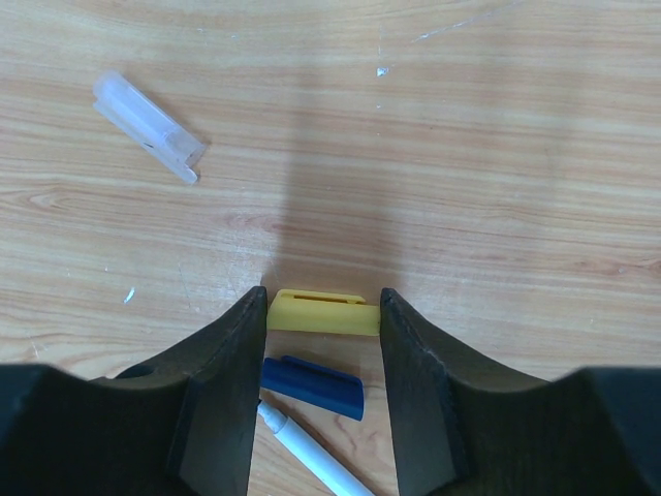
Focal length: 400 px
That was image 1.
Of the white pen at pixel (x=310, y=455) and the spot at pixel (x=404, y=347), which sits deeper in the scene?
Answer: the white pen at pixel (x=310, y=455)
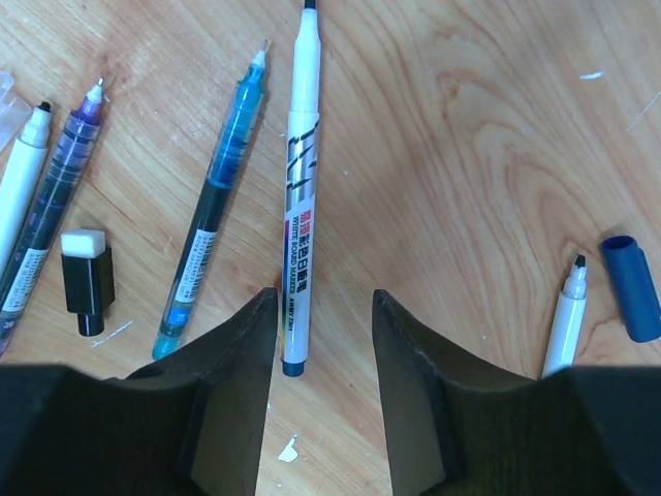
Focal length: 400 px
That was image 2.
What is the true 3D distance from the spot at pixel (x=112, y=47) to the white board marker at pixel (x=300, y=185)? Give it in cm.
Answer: about 7.4 centimetres
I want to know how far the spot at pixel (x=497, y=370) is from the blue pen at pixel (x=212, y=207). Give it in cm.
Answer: about 10.0 centimetres
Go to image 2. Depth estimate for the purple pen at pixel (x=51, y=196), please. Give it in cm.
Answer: about 13.6 centimetres
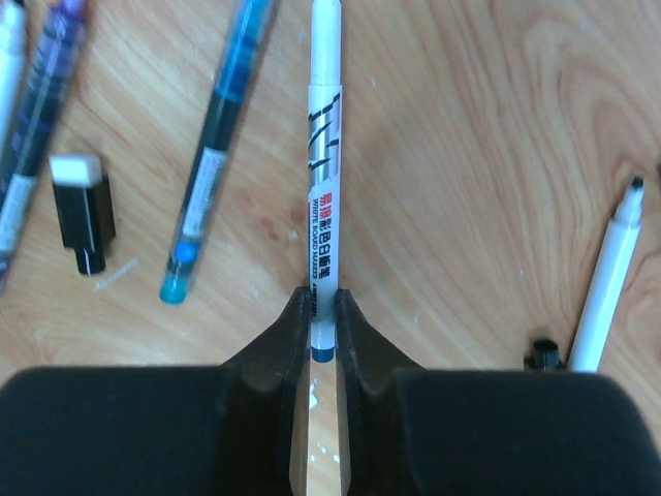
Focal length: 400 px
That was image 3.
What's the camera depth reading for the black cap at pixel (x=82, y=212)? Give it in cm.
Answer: about 12.7 centimetres
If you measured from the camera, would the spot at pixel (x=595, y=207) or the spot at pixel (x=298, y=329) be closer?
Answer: the spot at pixel (x=298, y=329)
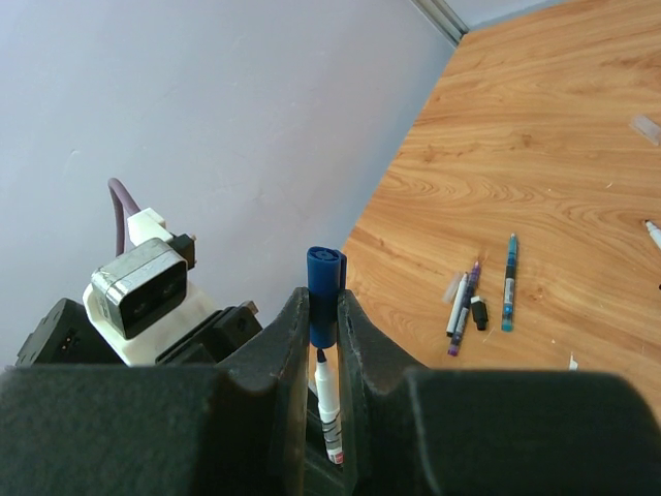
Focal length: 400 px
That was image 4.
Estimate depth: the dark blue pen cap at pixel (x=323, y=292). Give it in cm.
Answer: about 13.6 centimetres
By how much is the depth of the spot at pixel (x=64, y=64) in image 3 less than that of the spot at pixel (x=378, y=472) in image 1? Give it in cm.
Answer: 5.0 centimetres
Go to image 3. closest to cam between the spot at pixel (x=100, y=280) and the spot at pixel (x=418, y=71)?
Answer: the spot at pixel (x=418, y=71)
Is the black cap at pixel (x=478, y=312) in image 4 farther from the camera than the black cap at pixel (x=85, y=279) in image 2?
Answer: yes
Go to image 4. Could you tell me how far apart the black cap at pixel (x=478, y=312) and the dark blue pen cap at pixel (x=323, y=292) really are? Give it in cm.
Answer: about 37.1 centimetres
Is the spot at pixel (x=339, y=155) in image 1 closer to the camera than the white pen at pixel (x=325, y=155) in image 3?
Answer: no
